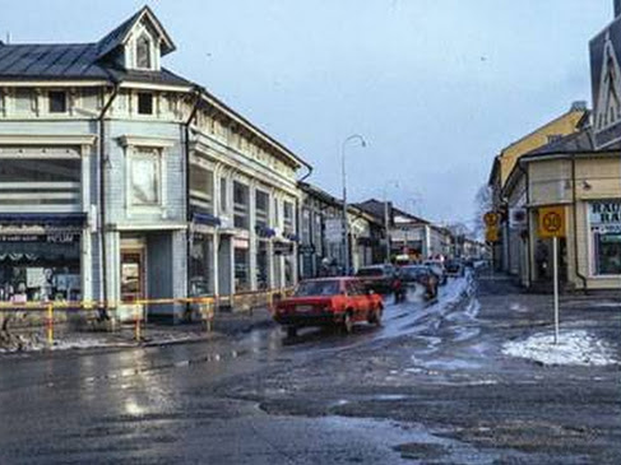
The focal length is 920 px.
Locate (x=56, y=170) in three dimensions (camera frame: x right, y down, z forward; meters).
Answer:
(-8.38, -2.06, 30.18)

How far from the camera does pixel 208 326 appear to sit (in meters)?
28.3

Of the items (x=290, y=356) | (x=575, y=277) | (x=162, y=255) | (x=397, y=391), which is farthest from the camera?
(x=575, y=277)

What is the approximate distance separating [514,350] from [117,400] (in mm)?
9176

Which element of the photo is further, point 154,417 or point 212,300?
point 212,300

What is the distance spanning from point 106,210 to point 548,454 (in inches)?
929

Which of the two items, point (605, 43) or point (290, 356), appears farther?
point (290, 356)

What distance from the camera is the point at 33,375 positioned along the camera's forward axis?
16022 millimetres

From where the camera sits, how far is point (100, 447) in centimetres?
876

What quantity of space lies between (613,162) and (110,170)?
2491cm

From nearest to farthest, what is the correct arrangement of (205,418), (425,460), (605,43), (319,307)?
(605,43), (425,460), (205,418), (319,307)

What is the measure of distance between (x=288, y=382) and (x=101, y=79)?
1849 cm

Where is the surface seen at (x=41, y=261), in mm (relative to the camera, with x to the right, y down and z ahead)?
(-8879, 968, 30133)

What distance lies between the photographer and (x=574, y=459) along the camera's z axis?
8.01 m

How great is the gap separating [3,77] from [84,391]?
18904mm

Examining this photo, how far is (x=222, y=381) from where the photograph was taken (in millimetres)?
14361

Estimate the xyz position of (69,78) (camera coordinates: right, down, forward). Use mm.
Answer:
(-7822, -5009, 29667)

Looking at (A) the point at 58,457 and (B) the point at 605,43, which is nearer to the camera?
(B) the point at 605,43

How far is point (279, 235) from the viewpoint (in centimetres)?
4869

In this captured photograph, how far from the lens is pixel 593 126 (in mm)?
5972

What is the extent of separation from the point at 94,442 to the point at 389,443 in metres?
2.89

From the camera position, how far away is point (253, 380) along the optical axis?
47.3ft

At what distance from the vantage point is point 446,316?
103 ft
